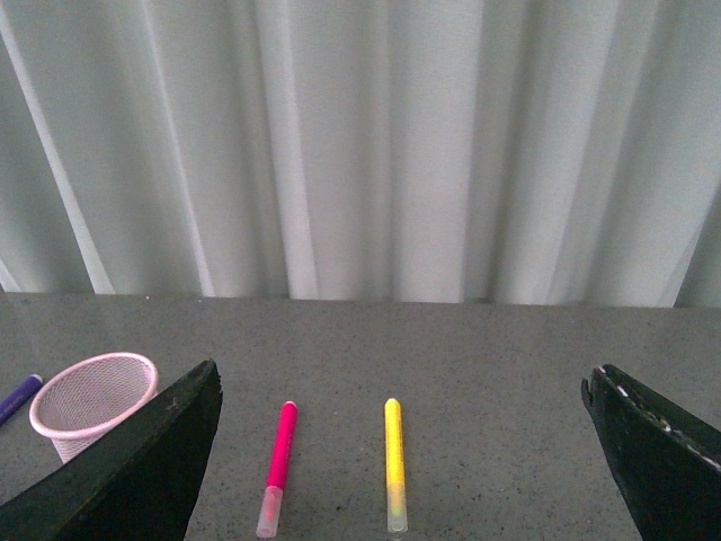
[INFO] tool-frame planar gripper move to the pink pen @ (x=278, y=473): 7.9 cm to the left; 27.0 cm down
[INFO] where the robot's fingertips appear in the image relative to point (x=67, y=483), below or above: above
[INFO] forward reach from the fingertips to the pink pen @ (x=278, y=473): 17.1 cm
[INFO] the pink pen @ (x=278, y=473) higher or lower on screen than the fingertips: lower
